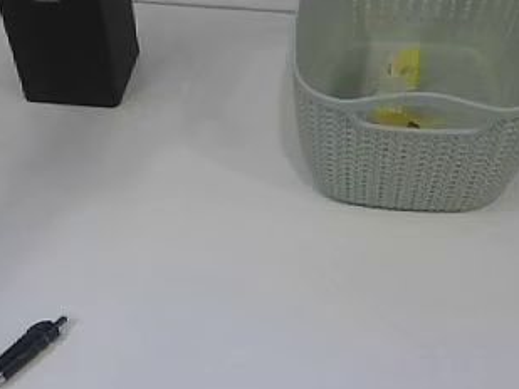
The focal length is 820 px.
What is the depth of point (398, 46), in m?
0.63
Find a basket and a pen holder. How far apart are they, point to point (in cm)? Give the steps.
Basket: at (467, 5), depth: about 60.3 cm
Pen holder: at (73, 34), depth: about 57.1 cm
Offset across the image: about 28.3 cm
Depth offset = 60.3 - 57.1 = 3.2 cm
Total distance = sqrt(offset across the image^2 + depth offset^2) = sqrt(28.3^2 + 3.2^2) = 28.5 cm
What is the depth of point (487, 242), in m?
0.51
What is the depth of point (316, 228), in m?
0.53
